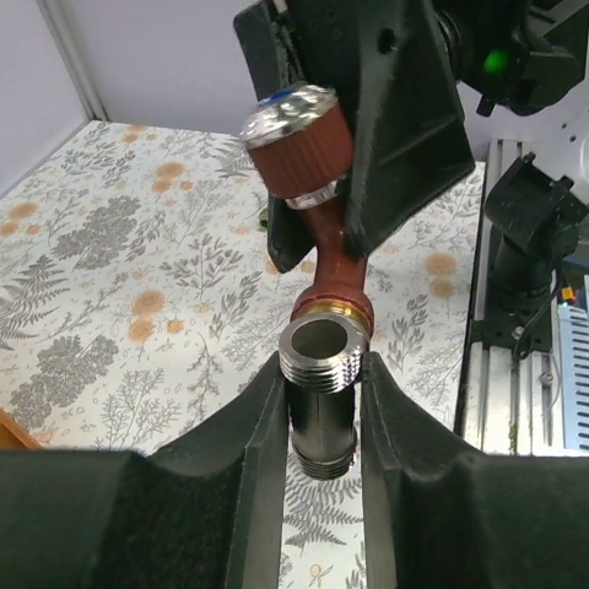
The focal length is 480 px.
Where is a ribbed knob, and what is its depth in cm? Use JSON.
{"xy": [296, 135], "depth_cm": 14.9}
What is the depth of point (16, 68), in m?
0.742
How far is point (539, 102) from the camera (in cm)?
29.7
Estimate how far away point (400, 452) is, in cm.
7.4
